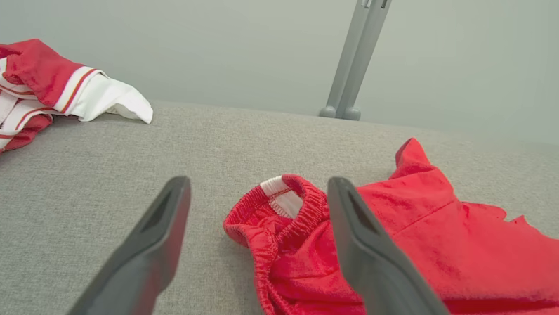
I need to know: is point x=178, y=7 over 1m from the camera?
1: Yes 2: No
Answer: 2: No
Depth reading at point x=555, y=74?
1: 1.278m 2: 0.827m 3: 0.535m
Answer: 2: 0.827m
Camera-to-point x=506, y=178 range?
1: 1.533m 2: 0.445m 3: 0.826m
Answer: 2: 0.445m
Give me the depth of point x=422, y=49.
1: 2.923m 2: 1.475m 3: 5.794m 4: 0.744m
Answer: 4: 0.744m
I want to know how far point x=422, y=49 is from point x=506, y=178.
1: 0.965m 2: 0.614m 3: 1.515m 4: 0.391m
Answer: 4: 0.391m
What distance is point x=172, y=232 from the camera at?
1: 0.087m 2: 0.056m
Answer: 1: 0.087m
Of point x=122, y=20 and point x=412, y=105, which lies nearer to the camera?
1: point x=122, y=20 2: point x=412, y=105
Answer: 1: point x=122, y=20
